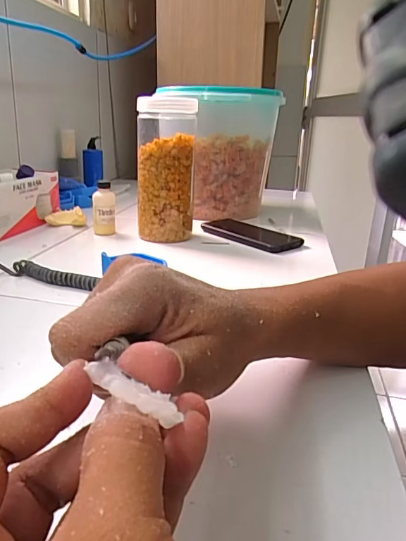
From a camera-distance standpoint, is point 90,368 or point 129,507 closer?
point 129,507

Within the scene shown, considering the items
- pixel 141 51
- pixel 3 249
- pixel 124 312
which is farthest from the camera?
pixel 141 51

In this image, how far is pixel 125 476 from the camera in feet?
0.360

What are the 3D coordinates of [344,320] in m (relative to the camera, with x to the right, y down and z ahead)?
(0.097, 0.034, 0.305)

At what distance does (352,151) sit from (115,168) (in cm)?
101.6

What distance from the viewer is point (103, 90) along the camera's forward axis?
1185 mm

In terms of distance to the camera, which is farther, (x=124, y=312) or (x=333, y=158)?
(x=333, y=158)

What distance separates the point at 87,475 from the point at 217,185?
727 millimetres

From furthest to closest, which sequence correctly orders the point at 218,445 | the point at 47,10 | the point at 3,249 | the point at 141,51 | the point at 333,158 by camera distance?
the point at 333,158, the point at 141,51, the point at 47,10, the point at 3,249, the point at 218,445

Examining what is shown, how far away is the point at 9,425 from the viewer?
0.439 ft

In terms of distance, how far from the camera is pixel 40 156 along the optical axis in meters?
1.010

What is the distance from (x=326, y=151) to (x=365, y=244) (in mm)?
440

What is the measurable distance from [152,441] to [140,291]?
0.280 feet

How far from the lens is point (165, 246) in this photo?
2.132 feet

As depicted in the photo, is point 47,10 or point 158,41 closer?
point 47,10

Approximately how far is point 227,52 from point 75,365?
4.150 ft

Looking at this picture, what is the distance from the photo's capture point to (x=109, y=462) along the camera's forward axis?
114 millimetres

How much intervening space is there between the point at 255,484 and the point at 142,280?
0.420 feet

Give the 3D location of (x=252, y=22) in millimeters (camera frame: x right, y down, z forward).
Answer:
(127, -648, 1121)

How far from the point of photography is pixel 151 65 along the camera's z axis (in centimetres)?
125.9

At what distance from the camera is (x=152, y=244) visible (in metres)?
0.658

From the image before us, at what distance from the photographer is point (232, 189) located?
81.7 centimetres

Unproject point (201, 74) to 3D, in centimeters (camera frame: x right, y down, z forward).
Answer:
(-0.8, -61.0, 131.9)
